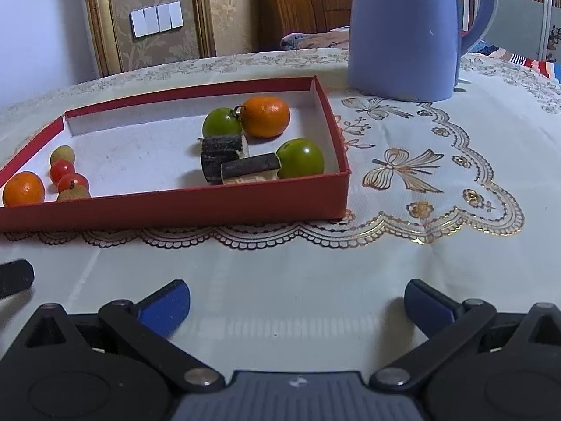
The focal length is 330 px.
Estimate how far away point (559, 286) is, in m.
0.141
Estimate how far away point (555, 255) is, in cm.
16.0
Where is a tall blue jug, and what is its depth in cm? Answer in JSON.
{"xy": [407, 41], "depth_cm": 33.3}
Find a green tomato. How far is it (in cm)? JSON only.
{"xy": [222, 122], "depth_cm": 25.6}
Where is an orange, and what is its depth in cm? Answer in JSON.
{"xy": [263, 116], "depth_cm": 26.5}
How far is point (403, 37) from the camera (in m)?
0.331
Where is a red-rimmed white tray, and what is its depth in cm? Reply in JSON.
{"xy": [136, 146], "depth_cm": 29.9}
